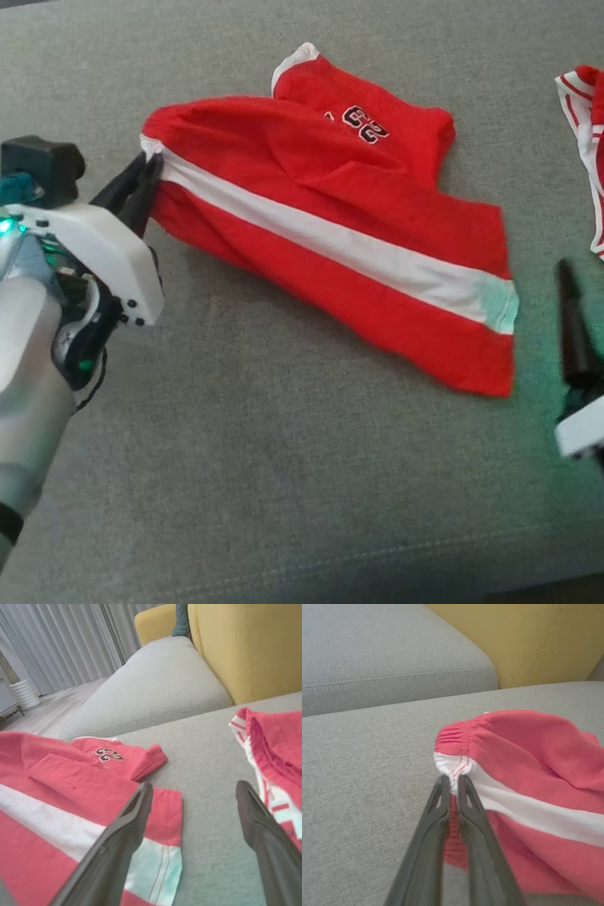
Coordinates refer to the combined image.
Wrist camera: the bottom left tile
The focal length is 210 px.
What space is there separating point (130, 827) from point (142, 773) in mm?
166

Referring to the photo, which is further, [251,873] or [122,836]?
[251,873]

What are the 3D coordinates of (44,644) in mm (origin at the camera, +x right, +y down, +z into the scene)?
(-1618, -1705, 3629)

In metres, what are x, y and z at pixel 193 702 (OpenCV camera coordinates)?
(0.118, -0.145, 0.572)

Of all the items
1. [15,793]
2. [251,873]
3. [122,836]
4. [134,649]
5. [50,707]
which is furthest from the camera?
[134,649]

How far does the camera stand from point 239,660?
484 millimetres

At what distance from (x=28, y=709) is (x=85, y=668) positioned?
3.565 ft

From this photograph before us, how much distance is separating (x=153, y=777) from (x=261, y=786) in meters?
0.12

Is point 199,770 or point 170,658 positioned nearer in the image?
point 199,770

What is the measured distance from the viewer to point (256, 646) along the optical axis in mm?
428

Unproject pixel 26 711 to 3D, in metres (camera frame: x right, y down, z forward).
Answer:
(-1.704, -0.594, 3.273)

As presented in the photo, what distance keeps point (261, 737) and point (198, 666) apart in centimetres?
73.1

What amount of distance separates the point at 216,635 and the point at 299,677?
362mm

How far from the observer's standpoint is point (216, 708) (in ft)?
1.85

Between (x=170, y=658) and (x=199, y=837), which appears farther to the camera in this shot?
(x=170, y=658)

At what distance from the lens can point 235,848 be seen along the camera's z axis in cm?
14.7

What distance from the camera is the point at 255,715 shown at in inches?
7.22

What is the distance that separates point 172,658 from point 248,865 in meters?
1.13

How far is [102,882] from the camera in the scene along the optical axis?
2.43 inches

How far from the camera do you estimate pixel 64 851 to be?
181 millimetres

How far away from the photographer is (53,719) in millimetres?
2353

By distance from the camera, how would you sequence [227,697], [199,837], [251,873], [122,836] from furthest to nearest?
[227,697] → [199,837] → [251,873] → [122,836]

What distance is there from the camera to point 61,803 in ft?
0.69
